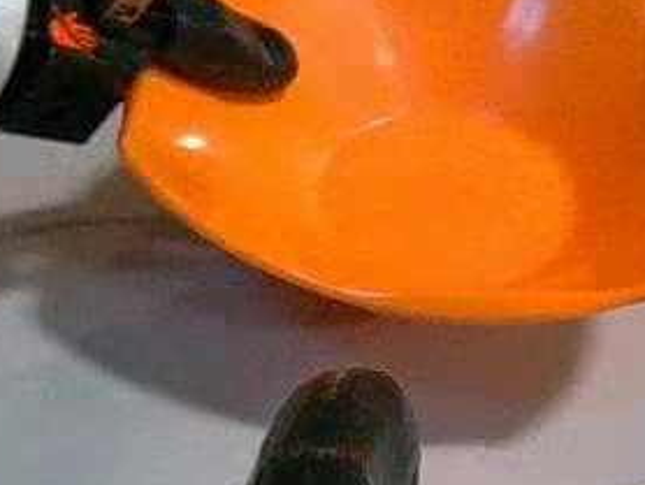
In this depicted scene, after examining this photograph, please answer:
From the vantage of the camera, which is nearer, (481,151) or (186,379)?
(186,379)

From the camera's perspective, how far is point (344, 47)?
0.378m

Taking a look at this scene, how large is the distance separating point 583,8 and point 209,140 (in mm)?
156

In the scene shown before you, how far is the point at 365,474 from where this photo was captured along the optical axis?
0.074 meters

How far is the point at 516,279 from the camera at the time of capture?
0.314 metres

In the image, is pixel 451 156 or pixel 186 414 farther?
pixel 451 156

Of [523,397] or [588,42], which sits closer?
[523,397]

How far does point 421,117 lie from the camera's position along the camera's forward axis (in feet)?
1.258

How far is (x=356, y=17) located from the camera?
1.249 feet

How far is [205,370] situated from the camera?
0.944 ft

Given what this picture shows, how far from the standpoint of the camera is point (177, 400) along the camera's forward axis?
10.87 inches

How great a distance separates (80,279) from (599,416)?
0.576 feet

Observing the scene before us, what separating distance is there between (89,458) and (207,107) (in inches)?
4.96

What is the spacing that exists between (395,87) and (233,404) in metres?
0.165

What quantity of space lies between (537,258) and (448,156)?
0.064 meters

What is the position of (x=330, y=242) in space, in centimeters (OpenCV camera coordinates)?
(0.3, 0.1, 32.8)

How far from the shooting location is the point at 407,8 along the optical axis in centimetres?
38.5

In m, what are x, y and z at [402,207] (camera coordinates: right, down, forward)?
(0.029, -0.012, 0.345)

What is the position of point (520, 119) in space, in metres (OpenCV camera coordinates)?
(0.079, -0.049, 0.376)

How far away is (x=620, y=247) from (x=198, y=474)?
0.505 feet

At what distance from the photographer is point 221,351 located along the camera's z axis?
29.6 cm
